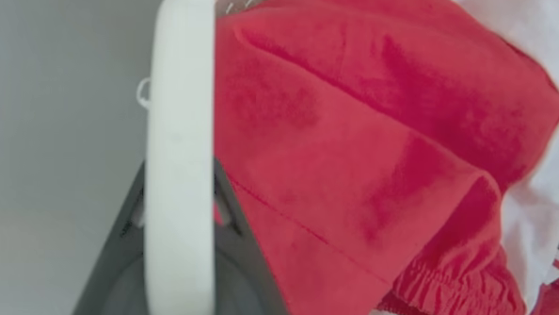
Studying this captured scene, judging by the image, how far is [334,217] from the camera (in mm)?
147

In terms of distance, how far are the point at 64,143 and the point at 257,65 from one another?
0.101 meters

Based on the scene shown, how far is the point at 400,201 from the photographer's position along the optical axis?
15.5 cm

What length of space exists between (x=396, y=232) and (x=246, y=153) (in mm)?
51

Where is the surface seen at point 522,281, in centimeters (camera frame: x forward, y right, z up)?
(20.6, 9.3, -4.8)

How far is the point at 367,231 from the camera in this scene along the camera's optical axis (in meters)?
0.150

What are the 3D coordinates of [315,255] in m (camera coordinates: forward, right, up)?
(0.144, 0.010, -0.029)

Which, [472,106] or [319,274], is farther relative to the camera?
[472,106]

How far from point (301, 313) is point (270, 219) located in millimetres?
30

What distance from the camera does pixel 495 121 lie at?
0.178m

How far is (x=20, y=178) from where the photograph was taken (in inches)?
7.29

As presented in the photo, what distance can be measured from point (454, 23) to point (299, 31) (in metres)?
0.063

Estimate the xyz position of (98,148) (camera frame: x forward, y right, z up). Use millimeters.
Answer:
(198, -81, 4)

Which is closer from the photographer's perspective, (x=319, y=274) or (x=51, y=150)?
(x=319, y=274)

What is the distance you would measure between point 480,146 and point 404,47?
0.046 metres

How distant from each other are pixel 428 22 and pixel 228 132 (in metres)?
0.086

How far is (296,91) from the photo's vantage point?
0.150 meters

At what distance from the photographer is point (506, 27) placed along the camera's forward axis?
18.8cm

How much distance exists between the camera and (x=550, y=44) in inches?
7.26

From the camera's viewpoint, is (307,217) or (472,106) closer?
(307,217)

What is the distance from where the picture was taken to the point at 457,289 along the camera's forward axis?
0.182m
